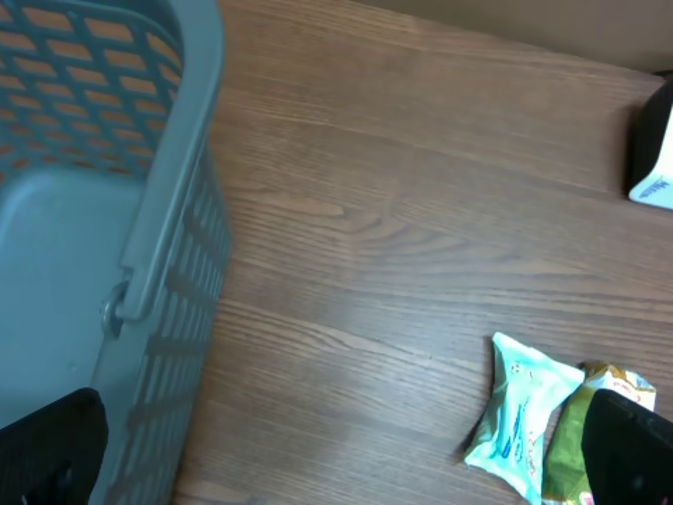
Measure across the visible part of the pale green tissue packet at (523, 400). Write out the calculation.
Actual span: about 11.5 cm
Edges: (497, 475), (540, 353)
Span in pixels = sqrt((540 - 497)^2 + (475 - 353)^2) = 129 px
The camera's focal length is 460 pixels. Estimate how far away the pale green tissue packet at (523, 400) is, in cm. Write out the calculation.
Depth = focal length * actual span / span in pixels = 460 * 11.5 / 129 = 41.0 cm
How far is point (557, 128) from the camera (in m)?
0.50
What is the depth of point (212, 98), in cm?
19.4
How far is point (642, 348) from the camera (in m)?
0.44
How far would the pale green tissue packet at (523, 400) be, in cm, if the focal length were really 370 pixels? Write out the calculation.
Depth = focal length * actual span / span in pixels = 370 * 11.5 / 129 = 33.0 cm
